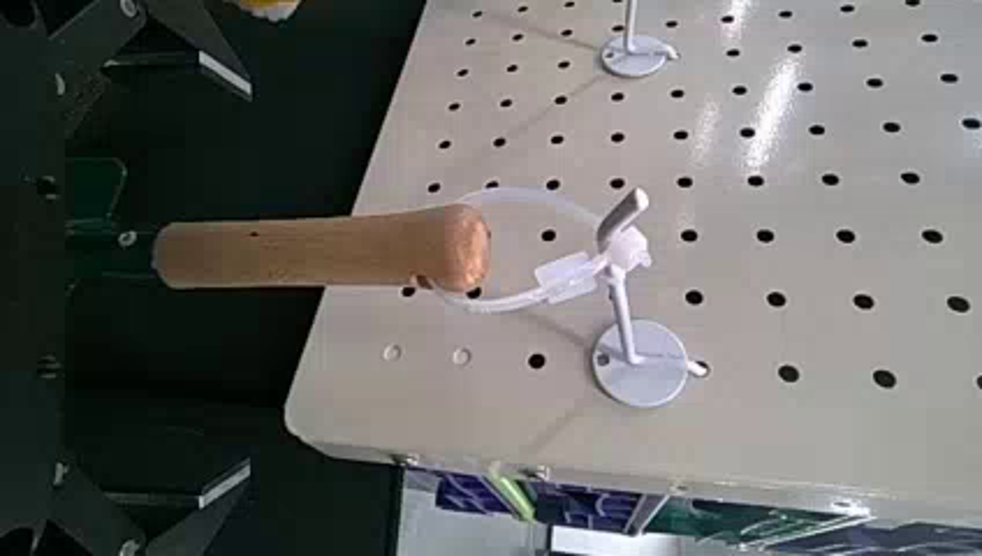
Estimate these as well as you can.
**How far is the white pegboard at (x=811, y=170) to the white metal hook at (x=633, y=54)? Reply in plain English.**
As the crow flies, the white pegboard at (x=811, y=170) to the white metal hook at (x=633, y=54) is 0.109 meters.

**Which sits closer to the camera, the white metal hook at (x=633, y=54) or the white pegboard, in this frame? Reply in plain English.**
The nearer to the camera, of the white metal hook at (x=633, y=54) and the white pegboard, is the white pegboard.

